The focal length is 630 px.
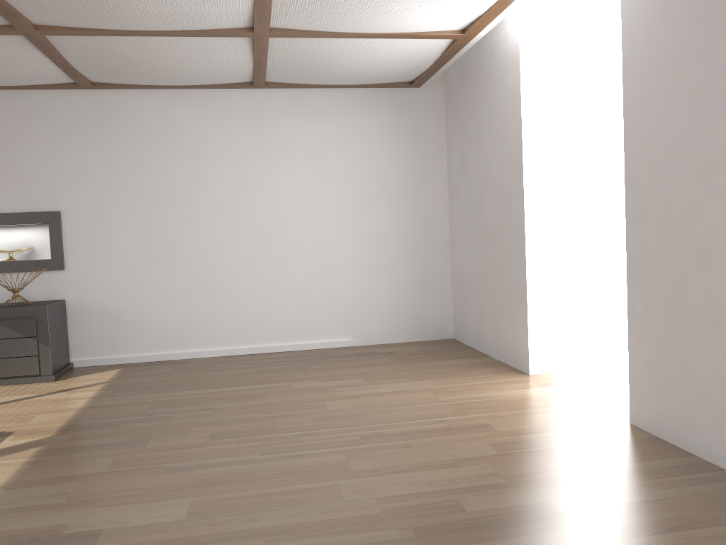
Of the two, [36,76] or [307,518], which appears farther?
[36,76]

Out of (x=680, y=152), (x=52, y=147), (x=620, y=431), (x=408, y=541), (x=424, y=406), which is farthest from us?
(x=52, y=147)

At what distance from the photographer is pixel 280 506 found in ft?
8.05

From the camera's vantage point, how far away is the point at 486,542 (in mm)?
2094

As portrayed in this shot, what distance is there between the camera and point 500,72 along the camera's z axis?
4.66 m

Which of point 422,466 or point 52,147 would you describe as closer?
point 422,466

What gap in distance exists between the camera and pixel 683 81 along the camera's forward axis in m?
2.74

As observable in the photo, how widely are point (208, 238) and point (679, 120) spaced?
4047 mm

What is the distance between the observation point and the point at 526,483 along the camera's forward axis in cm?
256

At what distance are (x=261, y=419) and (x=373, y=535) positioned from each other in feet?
5.24

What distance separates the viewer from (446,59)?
4854mm

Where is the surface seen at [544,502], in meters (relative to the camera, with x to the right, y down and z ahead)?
(0.69, 0.87, 2.38)

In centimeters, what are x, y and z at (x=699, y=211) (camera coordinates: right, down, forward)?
(144, -26, 268)

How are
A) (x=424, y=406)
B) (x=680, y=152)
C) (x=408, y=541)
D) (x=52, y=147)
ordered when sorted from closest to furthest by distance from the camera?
(x=408, y=541) < (x=680, y=152) < (x=424, y=406) < (x=52, y=147)

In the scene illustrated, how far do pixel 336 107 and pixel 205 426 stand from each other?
3.36 metres

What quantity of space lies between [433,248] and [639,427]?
3115 millimetres

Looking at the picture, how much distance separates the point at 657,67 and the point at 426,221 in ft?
10.6

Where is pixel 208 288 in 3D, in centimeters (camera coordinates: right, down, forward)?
(-140, 14, 570)

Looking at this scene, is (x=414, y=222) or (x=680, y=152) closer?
(x=680, y=152)

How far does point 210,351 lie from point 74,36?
2.84 metres

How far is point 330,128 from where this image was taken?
5818 millimetres

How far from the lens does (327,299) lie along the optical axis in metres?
5.89

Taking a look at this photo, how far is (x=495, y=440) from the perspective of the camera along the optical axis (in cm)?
311
